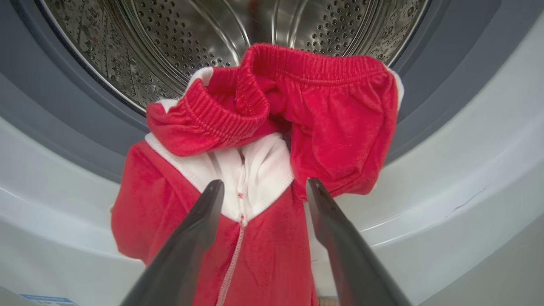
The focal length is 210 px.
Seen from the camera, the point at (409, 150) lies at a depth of 0.149 metres.
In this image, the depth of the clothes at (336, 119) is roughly 0.116 metres.
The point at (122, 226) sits 0.133 metres from the camera.
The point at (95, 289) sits 0.243 metres from the camera.
